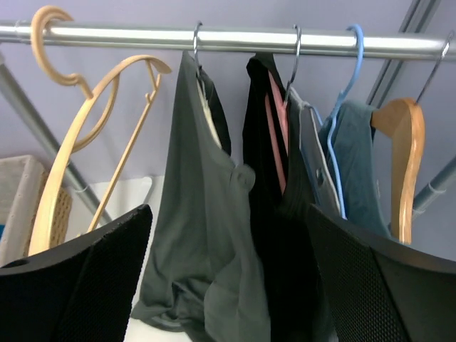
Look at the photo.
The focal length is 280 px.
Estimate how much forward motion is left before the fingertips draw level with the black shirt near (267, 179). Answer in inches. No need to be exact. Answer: Approximately 5 inches.
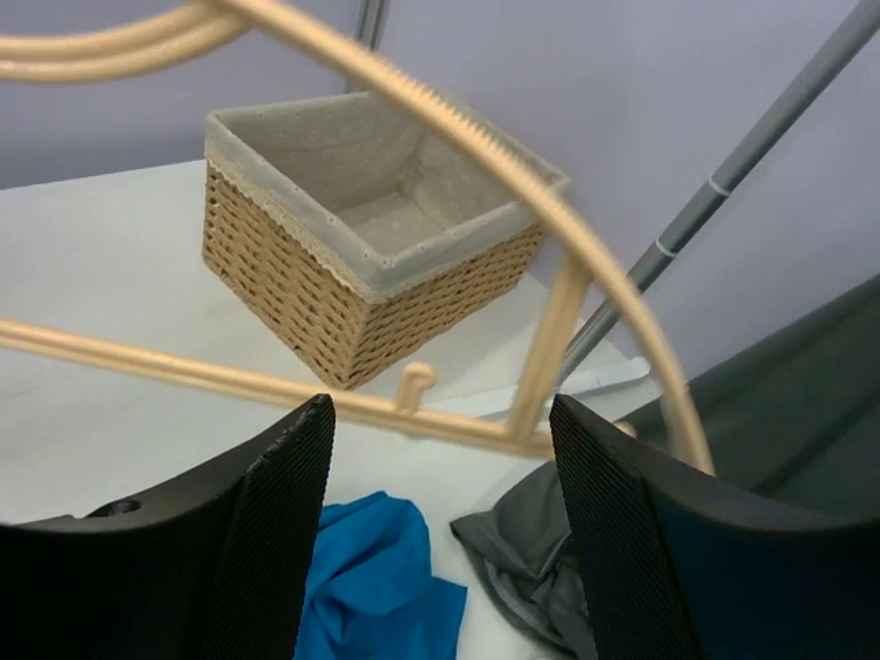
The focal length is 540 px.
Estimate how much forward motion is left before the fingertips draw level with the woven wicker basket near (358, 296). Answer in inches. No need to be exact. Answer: Approximately 10 inches.
